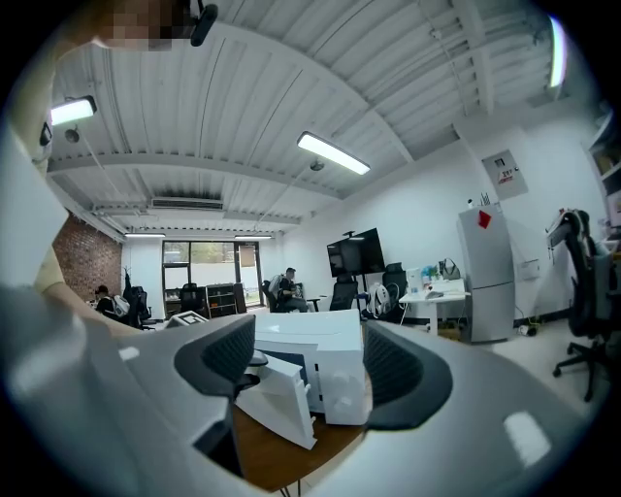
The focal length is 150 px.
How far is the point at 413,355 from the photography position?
0.142 feet

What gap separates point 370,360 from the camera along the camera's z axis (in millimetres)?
66

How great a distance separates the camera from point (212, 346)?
0.05 m

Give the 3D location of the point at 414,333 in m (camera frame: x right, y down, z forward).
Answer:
(0.050, 0.044, 0.054)

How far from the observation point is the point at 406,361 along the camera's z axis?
45 mm

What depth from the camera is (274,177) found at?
249.7 cm

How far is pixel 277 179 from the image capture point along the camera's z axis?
2521 mm

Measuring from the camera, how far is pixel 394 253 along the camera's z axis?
2.35 m

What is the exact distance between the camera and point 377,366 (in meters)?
0.06

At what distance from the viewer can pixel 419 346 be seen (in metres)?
0.04

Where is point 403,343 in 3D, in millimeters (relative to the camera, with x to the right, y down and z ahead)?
(42, 45, 51)
